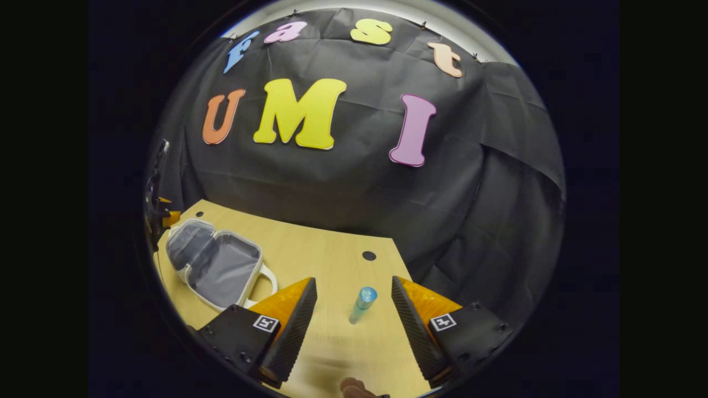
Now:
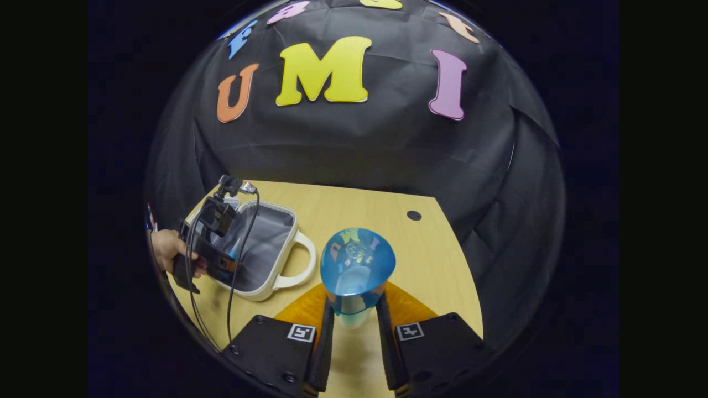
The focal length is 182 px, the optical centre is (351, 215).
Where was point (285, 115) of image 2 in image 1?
[260, 152]
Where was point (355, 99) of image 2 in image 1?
[322, 147]
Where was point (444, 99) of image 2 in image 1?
[406, 147]
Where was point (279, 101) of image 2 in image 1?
[256, 138]
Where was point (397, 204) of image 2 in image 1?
[354, 245]
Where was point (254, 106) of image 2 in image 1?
[235, 137]
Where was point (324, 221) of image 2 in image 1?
[286, 257]
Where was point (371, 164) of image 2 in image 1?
[333, 206]
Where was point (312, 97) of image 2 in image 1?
[284, 139]
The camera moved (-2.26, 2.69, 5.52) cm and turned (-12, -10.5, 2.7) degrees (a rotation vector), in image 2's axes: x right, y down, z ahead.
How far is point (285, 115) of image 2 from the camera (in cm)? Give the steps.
In image 1: (260, 152)
Lens distortion: too large to triangulate
Depth ≈ 56.6 cm
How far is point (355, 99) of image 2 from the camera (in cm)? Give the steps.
In image 1: (322, 147)
Lens distortion: too large to triangulate
Depth ≈ 51.9 cm
